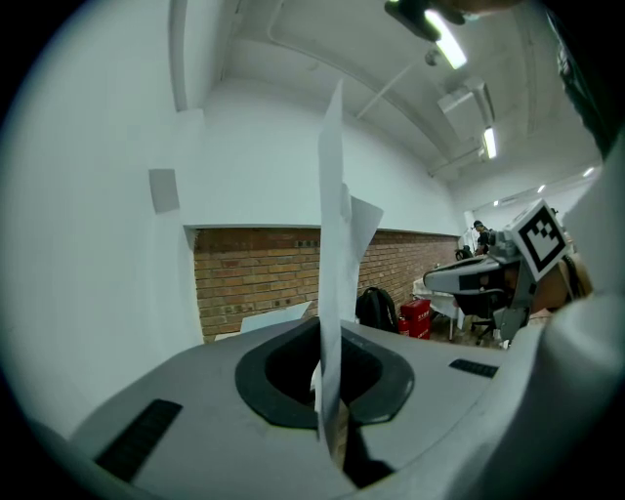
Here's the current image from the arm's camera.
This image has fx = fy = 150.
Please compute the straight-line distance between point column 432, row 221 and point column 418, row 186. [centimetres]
around 62.6 centimetres
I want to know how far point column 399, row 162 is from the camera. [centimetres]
around 190.3 centimetres
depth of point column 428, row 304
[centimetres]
around 139.8 centimetres
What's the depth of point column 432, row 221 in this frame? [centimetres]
around 204.3 centimetres
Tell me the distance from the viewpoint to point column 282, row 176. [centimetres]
around 98.9 centimetres
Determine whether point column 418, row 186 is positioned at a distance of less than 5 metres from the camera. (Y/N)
Y
